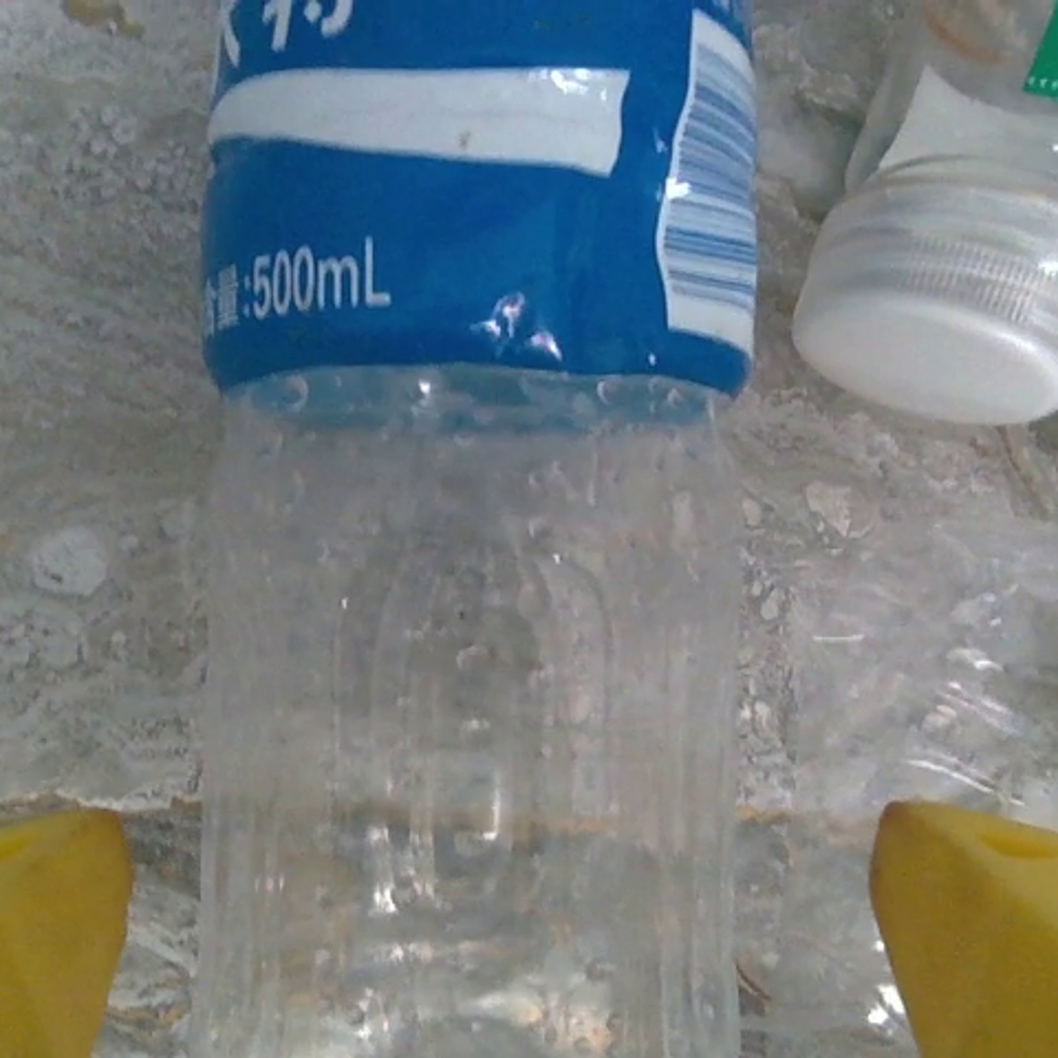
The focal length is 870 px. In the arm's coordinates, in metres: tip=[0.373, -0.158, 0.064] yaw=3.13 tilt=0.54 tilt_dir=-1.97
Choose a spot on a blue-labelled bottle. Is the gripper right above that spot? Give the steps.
Blue-labelled bottle: at (481, 241)
Spot straight below the gripper: (433, 767)
Offset right in the picture ≈ -0.005 m (measured parallel to the ground, though from here the point appears right of the landing spot)
Offset up in the picture ≈ 0.061 m
Picture right, in the arm's axes = (cos(yaw), sin(yaw)) = (cos(3.13), sin(3.13)) = (-1.000, 0.012)
Picture up, in the arm's axes = (-sin(yaw), cos(yaw)) = (-0.012, -1.000)
Move = offset right * picture right + offset up * picture up = -0.005 * (-1.000, 0.012) + 0.061 * (-0.012, -1.000) = (0.004, -0.061) m
Goal = tip + move = (0.373, -0.158) + (0.004, -0.061) = (0.377, -0.219) m
Distance to move = sqrt(0.004^2 + (-0.061)^2) = 0.061 m
Lined up (within 0.02 m)? 0.061 >= 0.02, so no
